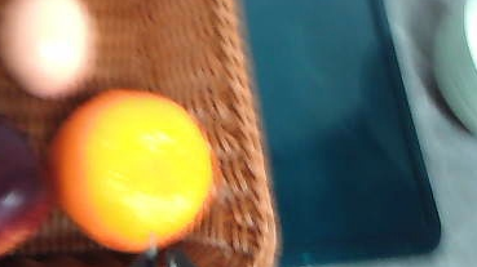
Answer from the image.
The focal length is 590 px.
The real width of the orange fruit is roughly 76 mm.
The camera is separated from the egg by 285 mm.
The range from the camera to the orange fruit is 259 mm.
